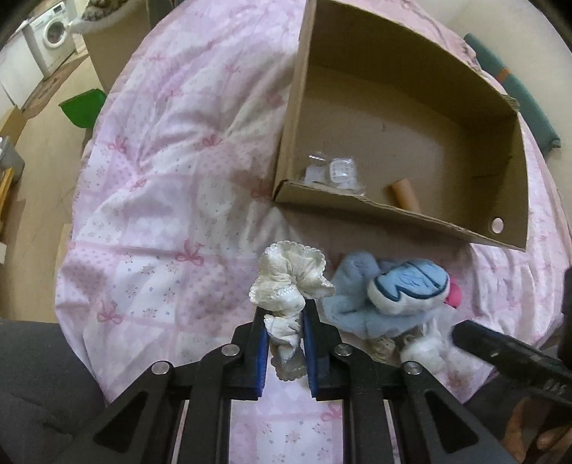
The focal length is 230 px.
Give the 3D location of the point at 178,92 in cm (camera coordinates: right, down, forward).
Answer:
(-12.9, -17.2, 22.0)

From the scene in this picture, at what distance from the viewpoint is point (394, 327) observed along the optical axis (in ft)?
0.464

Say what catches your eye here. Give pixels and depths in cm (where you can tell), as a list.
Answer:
- pink quilt (157,200): 17.9 cm
- cream lace-edged cloth (290,275)
- green bin (82,108)
- washing machine (51,32)
- cardboard tube (404,194): 22.2 cm
- open cardboard box (505,170)

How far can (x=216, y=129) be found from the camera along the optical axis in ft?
0.742

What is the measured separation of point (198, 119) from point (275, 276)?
0.206 metres

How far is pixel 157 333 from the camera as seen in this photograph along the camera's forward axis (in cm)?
14.7

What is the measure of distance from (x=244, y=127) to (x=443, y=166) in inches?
9.87

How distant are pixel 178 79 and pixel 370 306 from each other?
330 mm

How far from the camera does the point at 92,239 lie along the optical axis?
156mm

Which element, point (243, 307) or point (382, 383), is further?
point (243, 307)

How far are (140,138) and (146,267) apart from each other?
0.151 metres

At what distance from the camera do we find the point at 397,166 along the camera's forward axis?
0.232 metres

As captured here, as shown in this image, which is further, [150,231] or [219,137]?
[219,137]

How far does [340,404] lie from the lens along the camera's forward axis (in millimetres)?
144

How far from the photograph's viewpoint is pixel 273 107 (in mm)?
240

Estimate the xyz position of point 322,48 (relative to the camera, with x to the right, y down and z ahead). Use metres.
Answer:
(0.039, -0.198, 0.186)

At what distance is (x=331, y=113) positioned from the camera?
0.735ft

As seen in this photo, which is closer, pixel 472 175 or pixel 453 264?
pixel 453 264
